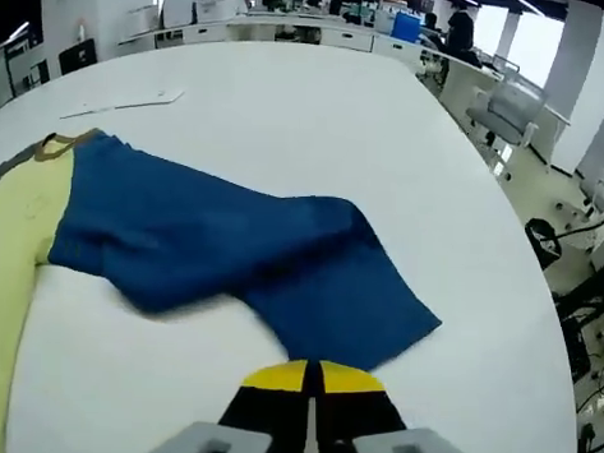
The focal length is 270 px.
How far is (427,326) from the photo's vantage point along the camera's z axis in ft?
0.458

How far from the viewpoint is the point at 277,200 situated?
19.3cm

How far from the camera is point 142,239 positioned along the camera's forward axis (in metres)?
0.159

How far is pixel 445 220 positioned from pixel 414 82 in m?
0.483

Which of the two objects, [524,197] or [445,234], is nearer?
[445,234]

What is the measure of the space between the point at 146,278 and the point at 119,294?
2.6 cm

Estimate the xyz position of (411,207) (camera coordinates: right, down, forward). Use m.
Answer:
(0.093, -0.017, 0.214)

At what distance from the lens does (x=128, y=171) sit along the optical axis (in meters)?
0.216

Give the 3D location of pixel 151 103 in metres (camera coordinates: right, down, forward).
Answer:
(-0.238, -0.196, 0.347)

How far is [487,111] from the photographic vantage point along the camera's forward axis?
1716 millimetres

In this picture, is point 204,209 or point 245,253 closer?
point 245,253

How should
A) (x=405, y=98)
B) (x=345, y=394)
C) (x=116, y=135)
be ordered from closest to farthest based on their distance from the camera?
(x=345, y=394)
(x=116, y=135)
(x=405, y=98)

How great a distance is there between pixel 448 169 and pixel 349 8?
5.463m

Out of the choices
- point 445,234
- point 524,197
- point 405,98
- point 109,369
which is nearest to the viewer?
point 109,369

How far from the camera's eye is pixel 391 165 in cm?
25.7

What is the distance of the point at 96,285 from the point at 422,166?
310 mm

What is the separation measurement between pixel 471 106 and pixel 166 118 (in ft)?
7.533

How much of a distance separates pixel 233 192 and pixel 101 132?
0.251 meters

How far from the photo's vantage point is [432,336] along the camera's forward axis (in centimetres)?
13.8

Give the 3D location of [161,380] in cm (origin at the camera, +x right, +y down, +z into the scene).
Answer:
(-7.4, 7.9, 10.9)

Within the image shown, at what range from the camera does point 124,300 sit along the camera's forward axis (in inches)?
5.40

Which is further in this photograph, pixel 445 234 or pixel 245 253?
pixel 445 234

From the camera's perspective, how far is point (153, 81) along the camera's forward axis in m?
0.437
